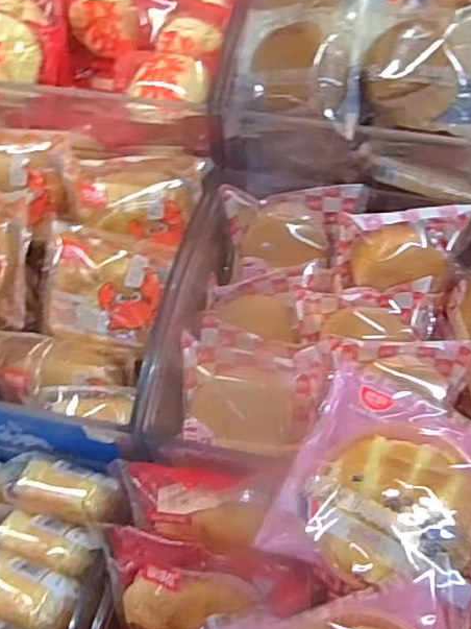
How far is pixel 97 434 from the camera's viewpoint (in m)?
0.452

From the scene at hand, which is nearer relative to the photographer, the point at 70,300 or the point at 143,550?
the point at 143,550

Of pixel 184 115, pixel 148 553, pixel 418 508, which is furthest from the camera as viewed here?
pixel 184 115

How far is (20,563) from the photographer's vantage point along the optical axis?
0.437m

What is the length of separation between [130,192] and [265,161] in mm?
121

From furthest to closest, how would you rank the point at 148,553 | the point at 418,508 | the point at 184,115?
the point at 184,115 → the point at 148,553 → the point at 418,508

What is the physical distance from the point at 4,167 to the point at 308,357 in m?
0.325

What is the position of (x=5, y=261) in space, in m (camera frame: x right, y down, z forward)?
(-0.198, -0.045, 0.552)

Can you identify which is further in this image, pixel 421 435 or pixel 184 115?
pixel 184 115

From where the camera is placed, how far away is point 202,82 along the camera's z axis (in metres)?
0.537

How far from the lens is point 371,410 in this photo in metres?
0.384

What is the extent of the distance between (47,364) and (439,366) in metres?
0.331

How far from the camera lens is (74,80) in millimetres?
656

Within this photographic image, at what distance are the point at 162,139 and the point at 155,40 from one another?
99mm

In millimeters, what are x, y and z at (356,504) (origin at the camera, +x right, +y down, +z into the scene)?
(73, 114, 352)

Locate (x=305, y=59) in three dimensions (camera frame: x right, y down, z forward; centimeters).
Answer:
(5.5, -19.1, 47.1)

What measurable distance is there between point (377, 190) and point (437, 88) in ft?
0.302

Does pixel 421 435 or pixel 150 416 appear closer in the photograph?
pixel 421 435

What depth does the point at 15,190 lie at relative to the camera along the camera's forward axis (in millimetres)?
557

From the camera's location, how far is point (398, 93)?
47.1cm

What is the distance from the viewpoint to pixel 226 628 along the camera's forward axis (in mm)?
327

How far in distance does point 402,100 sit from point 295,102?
0.274ft

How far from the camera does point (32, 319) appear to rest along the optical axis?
57.9cm
